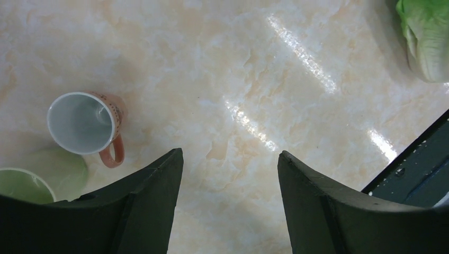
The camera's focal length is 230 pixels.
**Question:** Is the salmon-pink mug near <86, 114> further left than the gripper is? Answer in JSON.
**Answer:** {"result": true}

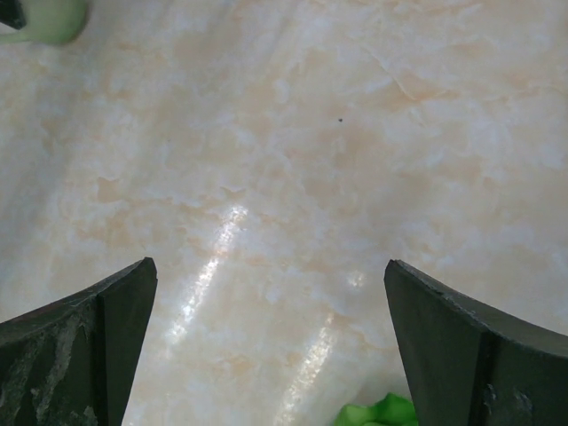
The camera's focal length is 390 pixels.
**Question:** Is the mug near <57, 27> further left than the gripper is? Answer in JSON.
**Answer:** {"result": true}

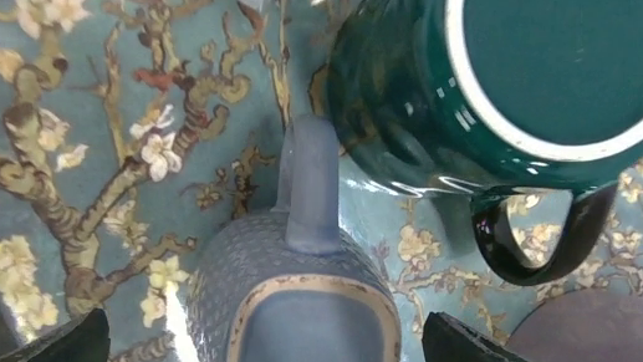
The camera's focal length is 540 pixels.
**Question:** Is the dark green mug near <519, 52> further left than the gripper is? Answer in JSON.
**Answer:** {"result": false}

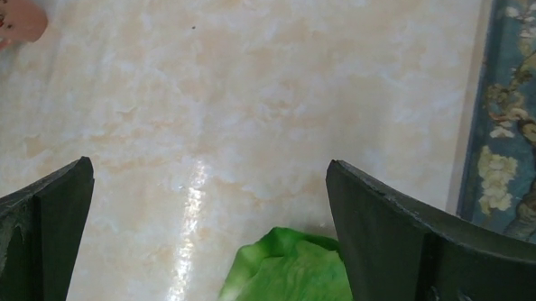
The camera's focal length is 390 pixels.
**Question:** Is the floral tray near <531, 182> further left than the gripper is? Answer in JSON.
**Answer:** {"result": false}

